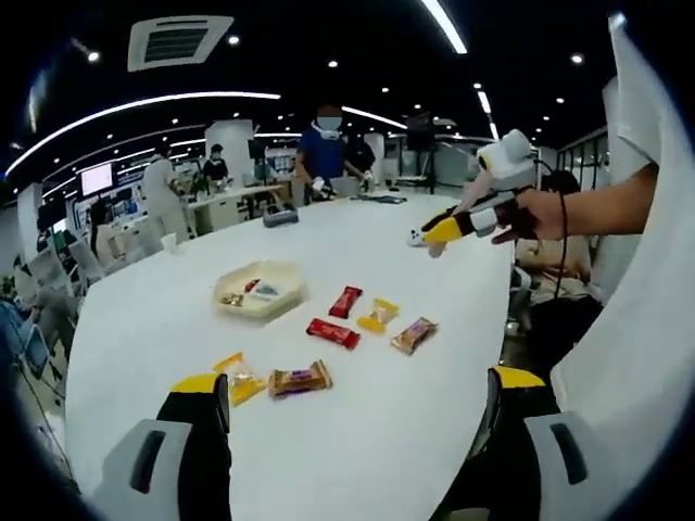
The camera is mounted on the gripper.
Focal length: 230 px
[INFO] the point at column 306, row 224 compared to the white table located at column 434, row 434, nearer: The white table located at column 434, row 434.
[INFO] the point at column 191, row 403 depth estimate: 2 inches.
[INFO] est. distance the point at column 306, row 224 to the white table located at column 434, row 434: 37 inches.
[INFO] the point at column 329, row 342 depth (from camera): 14 inches.
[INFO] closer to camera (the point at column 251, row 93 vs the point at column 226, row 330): The point at column 226, row 330.
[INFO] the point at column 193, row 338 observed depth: 13 inches.
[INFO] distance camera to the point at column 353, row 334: 14 inches.
